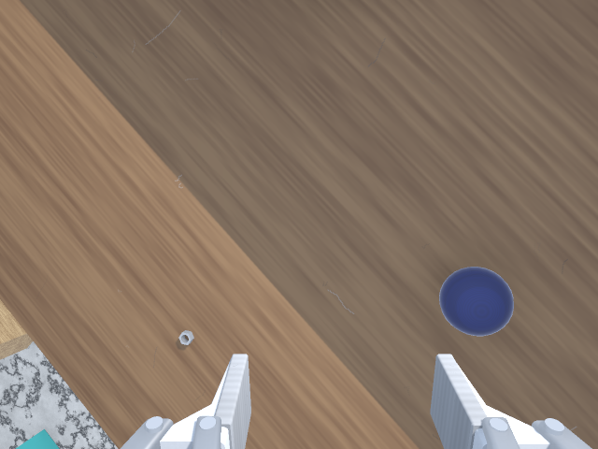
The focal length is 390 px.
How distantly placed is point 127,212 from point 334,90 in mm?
191

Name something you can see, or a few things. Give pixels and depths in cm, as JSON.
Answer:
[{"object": "nut", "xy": [184, 340], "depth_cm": 31.4}, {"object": "ball", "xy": [476, 301], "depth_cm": 21.8}]

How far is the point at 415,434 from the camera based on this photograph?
276 mm

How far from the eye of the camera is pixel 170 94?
0.298m

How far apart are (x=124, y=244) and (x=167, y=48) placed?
0.520 ft

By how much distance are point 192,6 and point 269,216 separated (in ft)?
0.539

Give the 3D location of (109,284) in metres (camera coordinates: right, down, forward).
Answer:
(-0.160, 0.051, 0.330)

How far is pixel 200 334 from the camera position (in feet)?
1.025

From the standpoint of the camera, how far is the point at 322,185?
27.5 cm

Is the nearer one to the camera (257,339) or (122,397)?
(257,339)

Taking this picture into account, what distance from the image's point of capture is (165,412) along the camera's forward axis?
1.079 ft

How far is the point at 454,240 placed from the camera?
0.256 meters

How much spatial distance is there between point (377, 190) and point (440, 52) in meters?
0.094

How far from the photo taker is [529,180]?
0.241 metres

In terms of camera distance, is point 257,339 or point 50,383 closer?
point 257,339

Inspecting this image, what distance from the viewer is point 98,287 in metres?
0.334

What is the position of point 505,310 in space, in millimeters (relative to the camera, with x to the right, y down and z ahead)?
(115, 48, 218)

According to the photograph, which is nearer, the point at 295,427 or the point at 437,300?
the point at 437,300
